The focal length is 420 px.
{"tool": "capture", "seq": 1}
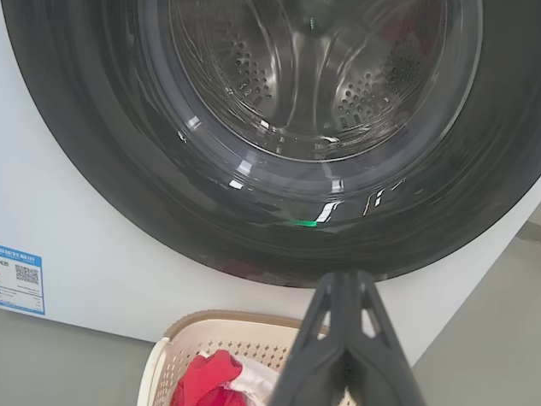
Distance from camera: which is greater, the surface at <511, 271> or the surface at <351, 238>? The surface at <511, 271>.
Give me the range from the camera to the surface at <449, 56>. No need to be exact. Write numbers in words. Thirty-seven centimetres.
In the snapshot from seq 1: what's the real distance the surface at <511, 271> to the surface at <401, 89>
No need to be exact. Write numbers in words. Ninety-six centimetres.
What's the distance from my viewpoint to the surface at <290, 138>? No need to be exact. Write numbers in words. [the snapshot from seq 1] Forty-seven centimetres.
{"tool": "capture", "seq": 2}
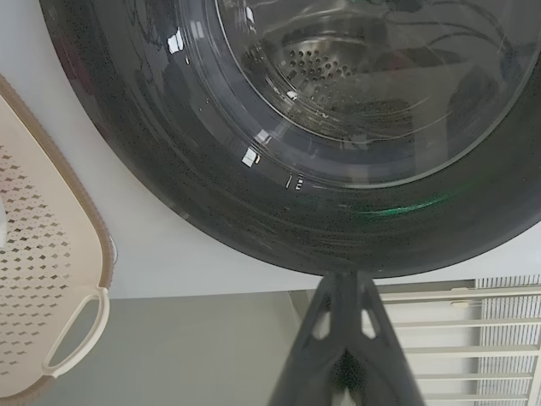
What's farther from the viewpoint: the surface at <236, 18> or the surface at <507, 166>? The surface at <236, 18>.
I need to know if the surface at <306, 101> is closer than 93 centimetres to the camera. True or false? True.
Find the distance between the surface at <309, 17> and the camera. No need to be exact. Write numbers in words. Forty centimetres.
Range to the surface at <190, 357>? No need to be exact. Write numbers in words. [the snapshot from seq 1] Fifty-four centimetres.
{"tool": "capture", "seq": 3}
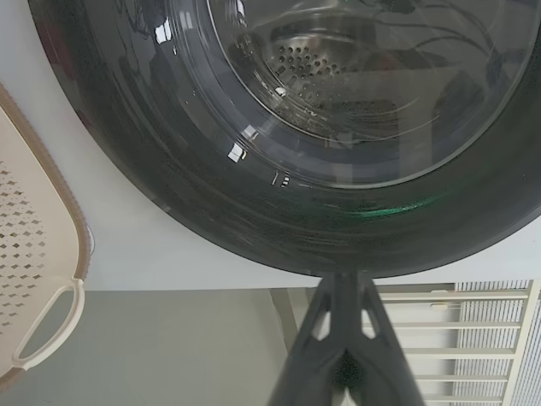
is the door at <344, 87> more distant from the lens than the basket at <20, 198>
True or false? False.
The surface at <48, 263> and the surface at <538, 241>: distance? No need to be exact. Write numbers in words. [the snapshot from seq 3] Fifty-six centimetres.
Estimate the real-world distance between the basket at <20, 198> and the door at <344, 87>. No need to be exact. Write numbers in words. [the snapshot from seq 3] Thirty-eight centimetres.
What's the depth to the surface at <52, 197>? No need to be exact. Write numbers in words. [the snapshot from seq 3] Fifty centimetres.
